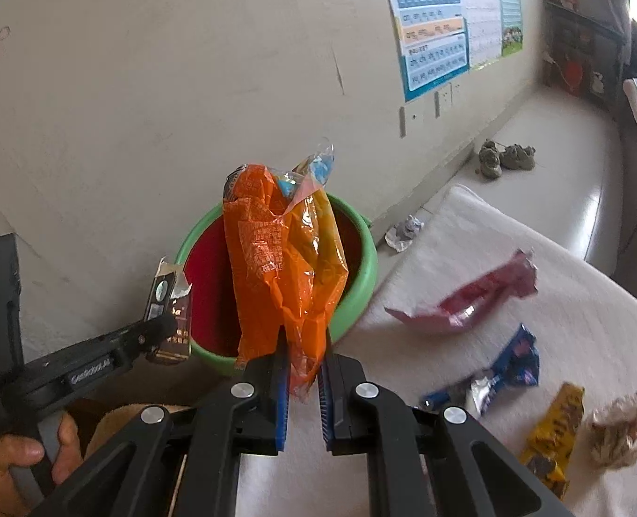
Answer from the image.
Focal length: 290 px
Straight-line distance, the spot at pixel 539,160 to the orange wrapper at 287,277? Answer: The distance separating the spot at pixel 539,160 and the orange wrapper at 287,277 is roughly 135.4 cm.
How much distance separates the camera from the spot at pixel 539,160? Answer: By my estimate, the spot at pixel 539,160 is 93.1 cm from the camera.
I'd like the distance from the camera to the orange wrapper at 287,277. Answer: The distance between the lens and the orange wrapper at 287,277 is 11.8 cm.
